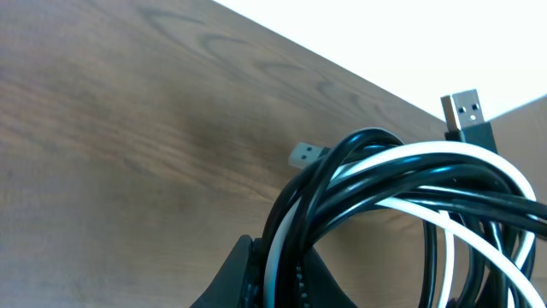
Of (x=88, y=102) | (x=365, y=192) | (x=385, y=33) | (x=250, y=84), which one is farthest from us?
(x=385, y=33)

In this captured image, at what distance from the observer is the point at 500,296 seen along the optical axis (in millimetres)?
100

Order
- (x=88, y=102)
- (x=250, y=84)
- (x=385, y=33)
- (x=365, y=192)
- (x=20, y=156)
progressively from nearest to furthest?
(x=365, y=192) → (x=20, y=156) → (x=88, y=102) → (x=250, y=84) → (x=385, y=33)

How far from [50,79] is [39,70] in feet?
0.050

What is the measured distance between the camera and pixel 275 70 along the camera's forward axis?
0.521 meters

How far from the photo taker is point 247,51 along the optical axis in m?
0.501

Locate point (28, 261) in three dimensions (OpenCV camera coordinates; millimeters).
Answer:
(-232, 100, 258)

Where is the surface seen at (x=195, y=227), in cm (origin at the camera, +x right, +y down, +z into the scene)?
(-10.0, 9.1, 34.6)

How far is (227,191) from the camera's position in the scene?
0.385 m

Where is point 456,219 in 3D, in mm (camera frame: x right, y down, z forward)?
(66, 24, 100)

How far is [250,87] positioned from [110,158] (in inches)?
9.64

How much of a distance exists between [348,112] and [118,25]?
0.437 m

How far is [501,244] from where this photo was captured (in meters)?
0.098

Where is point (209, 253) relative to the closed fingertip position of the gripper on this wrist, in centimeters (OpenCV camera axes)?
(-8.1, 9.0, 24.9)

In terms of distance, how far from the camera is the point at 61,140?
0.305 m

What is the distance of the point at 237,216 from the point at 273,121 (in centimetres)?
17.4

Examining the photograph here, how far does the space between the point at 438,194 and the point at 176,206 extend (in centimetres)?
31.3

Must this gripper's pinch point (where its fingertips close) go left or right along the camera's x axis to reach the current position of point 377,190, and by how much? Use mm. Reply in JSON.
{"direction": "right", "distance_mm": 32}

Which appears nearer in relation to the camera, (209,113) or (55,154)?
(55,154)

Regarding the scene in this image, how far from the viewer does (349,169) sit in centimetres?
8.4

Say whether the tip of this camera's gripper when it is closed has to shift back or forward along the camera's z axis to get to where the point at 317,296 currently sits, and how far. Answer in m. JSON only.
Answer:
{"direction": "back", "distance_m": 0.036}

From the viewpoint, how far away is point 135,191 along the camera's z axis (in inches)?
12.82

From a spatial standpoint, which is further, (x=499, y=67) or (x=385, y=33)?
(x=499, y=67)

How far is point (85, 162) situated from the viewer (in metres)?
0.310

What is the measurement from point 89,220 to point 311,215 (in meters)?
0.303

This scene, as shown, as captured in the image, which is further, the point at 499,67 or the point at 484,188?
the point at 499,67

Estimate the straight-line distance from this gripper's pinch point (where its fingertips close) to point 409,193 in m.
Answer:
0.049
